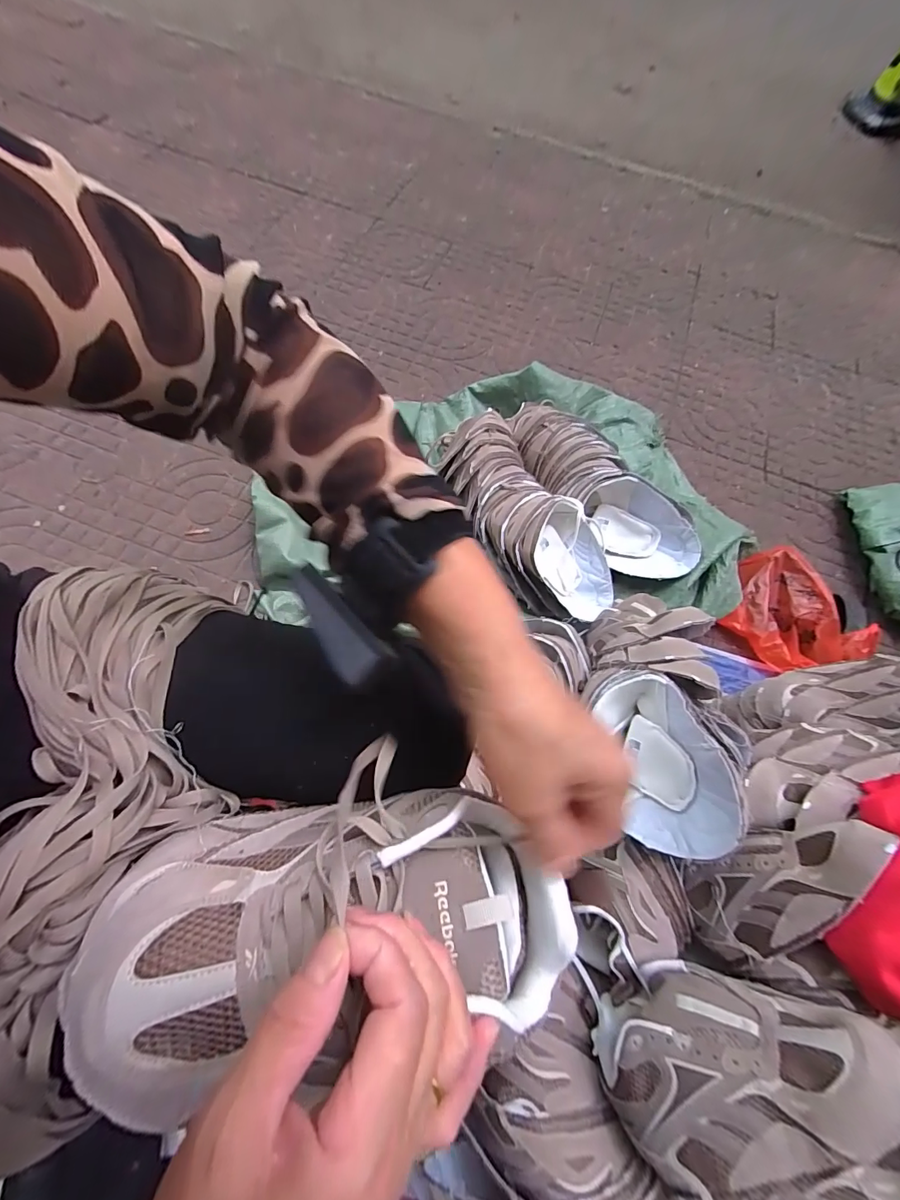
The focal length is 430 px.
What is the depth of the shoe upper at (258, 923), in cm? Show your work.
Edges: (58, 1011), (567, 887)
Physical span ≈ 26.9 cm
Apparent span = √((567 − 58)² + (1011 − 887)²) = 524 px
Distance from the camera = focal length × physical span / apparent span = 430 × 26.9 / 524 = 22.1 cm
